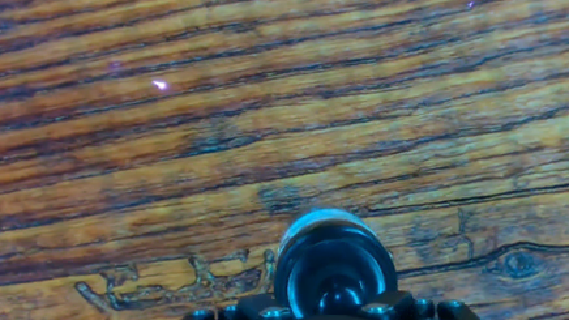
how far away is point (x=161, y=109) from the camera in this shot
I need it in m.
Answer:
0.415 m
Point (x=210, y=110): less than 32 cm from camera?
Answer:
no
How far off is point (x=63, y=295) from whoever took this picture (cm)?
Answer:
41.8 cm
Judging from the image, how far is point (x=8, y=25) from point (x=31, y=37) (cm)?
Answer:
1.7 cm
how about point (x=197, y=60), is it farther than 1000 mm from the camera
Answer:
no
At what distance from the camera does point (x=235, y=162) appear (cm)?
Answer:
41.5 cm
